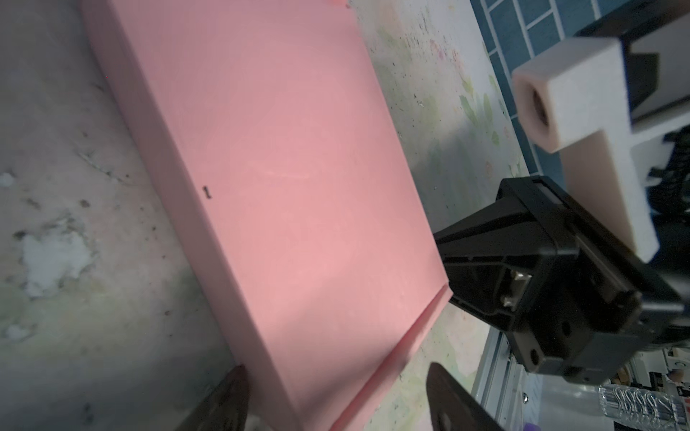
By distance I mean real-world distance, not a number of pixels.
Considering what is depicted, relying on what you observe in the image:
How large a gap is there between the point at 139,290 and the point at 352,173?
90 mm

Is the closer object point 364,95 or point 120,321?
point 120,321

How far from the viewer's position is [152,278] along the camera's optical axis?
0.09 metres

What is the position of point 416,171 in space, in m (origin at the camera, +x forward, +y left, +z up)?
(0.215, -0.072, 0.053)

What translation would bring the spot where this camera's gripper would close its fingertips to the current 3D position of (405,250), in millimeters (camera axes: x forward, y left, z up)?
(27, -35, 43)

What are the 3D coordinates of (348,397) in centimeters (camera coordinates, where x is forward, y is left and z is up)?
(8.6, -0.4, -5.4)

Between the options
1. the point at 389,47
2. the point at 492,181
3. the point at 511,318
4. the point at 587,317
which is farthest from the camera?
the point at 492,181

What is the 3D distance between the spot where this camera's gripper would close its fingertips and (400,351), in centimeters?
3.1

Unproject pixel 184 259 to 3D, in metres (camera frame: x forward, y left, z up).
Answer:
(0.095, 0.059, -0.009)

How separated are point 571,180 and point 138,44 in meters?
0.19

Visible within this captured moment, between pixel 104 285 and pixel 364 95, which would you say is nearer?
pixel 104 285

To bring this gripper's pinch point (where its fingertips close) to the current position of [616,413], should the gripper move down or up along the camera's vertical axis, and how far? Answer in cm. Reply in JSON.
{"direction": "down", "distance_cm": 28.1}

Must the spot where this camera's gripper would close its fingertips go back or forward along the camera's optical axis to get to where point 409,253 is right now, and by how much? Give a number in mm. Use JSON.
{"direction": "forward", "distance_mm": 28}

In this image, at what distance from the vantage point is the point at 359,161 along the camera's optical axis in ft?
0.36

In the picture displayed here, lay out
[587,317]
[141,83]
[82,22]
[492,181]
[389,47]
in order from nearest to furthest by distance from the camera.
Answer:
[141,83] → [82,22] → [587,317] → [389,47] → [492,181]

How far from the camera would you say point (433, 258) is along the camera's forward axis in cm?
13.3

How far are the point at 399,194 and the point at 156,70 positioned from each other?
10.4 centimetres

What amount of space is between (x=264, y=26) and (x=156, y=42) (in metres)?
0.04

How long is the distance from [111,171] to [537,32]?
64.8cm

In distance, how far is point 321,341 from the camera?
0.08m

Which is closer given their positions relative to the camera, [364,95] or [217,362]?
[217,362]

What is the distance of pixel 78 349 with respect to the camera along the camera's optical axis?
0.242 feet

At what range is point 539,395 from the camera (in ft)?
1.00

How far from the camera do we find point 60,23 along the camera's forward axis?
8.4cm

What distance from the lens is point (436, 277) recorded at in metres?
0.13

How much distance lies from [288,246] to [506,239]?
11.7cm

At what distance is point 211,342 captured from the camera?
9.6cm
